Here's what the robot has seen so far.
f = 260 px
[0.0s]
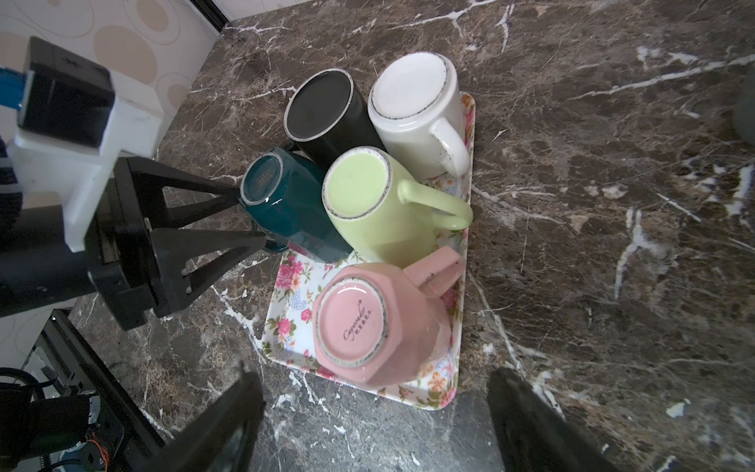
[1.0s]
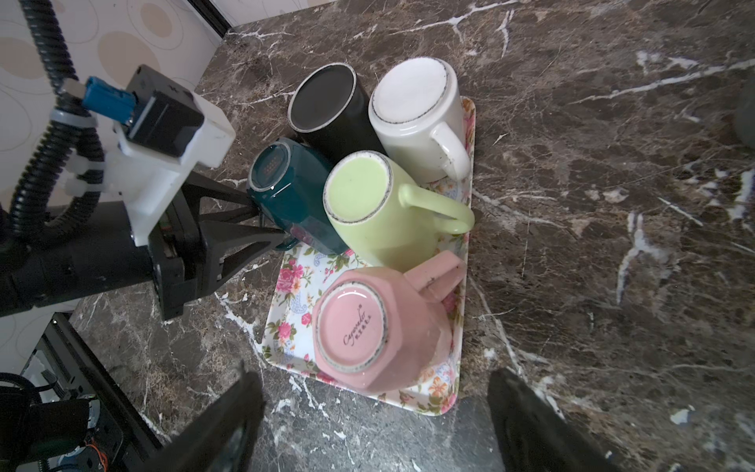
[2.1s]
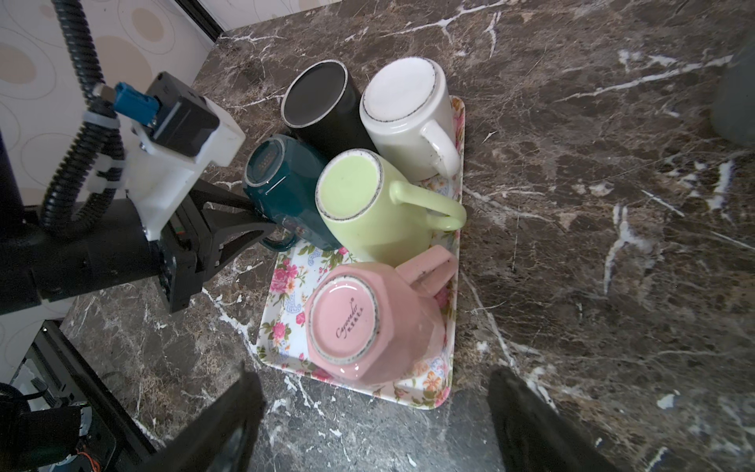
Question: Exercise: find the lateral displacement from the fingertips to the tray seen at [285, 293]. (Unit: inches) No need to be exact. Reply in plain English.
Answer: Compared with the fingertips, the tray seen at [285, 293] sits off to the side by 4 inches to the left.

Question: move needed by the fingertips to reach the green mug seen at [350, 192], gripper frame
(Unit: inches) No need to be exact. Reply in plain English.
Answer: The arm brings its fingertips to the green mug seen at [350, 192] by translating the gripper 1 inch to the left, 1 inch up and 5 inches forward.

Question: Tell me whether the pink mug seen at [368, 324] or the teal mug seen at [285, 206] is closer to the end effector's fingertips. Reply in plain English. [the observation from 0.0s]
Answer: Comparing the pink mug seen at [368, 324] with the teal mug seen at [285, 206], the fingertips are nearer to the pink mug.

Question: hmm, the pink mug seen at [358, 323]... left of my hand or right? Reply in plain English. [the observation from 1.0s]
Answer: Relative to the gripper, the pink mug seen at [358, 323] is on the left.

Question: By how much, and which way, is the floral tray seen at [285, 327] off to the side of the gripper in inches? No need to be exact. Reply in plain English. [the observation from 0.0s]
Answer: Measured sideways from the fingers, the position of the floral tray seen at [285, 327] is 4 inches to the left.

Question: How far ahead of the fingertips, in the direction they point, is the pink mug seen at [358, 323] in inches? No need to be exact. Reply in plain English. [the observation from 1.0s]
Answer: Moving straight along its axis, the tool tip reaches the level of the pink mug seen at [358, 323] after 2 inches.

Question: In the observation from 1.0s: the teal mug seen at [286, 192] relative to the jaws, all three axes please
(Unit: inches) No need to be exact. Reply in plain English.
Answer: Reaching the teal mug seen at [286, 192] means the fingers travel 3 inches to the left, 1 inch up and 6 inches forward.

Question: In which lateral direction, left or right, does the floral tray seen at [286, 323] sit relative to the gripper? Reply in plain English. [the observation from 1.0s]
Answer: To line up with the floral tray seen at [286, 323], the gripper must shift left.

